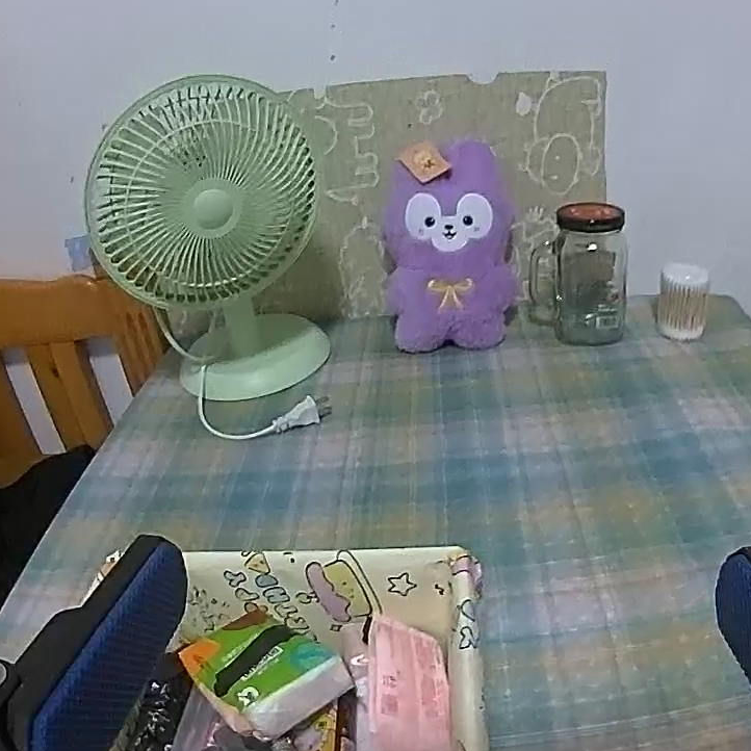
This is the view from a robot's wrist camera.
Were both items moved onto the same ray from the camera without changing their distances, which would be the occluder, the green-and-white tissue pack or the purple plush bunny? The green-and-white tissue pack.
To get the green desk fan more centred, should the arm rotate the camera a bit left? Yes.
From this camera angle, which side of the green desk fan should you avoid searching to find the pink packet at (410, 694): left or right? Left.
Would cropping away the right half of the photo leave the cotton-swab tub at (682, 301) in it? No.
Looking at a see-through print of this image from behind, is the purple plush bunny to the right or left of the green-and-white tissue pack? Left.
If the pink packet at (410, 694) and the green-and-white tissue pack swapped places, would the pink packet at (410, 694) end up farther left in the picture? Yes.
